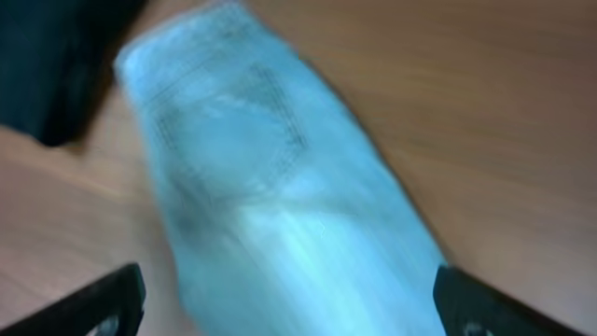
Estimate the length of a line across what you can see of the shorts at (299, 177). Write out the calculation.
Physical size ≈ 22.4 cm
Edge pixels: (163, 217), (378, 155)
Size in pixels = sqrt((378 - 163)^2 + (217 - 155)^2) = 224 px
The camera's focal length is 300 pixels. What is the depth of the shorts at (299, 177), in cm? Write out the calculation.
Depth = focal length * physical size / size in pixels = 300 * 22.4 / 224 = 30.0 cm
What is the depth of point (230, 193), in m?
0.300
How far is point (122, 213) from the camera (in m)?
0.374
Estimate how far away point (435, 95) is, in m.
0.314
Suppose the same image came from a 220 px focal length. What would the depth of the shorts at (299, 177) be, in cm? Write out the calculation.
Depth = focal length * physical size / size in pixels = 220 * 22.4 / 224 = 22.0 cm
